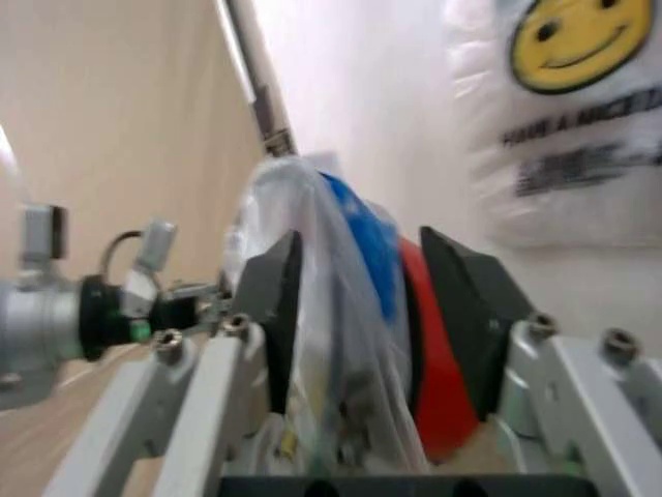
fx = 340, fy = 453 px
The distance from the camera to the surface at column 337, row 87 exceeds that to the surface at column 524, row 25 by 37.7 cm.
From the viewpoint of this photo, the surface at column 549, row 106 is 37.3 cm away.
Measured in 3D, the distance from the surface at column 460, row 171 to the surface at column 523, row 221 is 11.9 cm.
